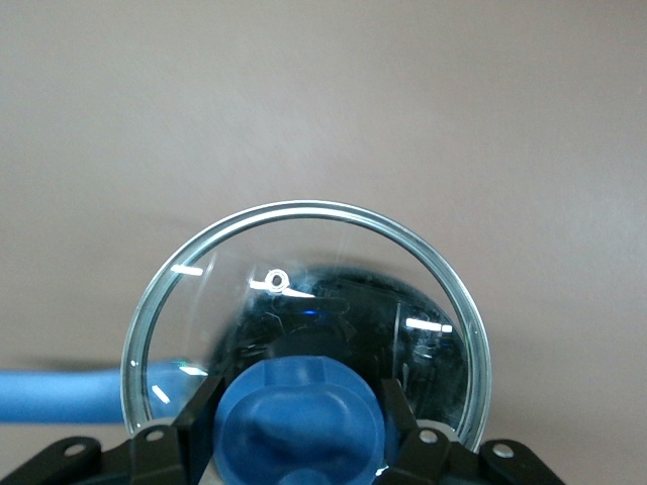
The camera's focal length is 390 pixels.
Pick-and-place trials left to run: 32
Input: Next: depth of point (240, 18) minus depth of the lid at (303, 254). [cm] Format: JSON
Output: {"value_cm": 6.4}
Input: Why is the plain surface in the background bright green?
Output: It isn't green; it's beige-grey.
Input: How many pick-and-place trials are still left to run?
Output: There are 32 trials left to run.
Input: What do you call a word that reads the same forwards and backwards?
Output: A palindrome
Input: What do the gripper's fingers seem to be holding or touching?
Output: The blue knob of a clear glass lid
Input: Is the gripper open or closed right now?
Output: It's partly open, with its two fingers apart on either side of something.
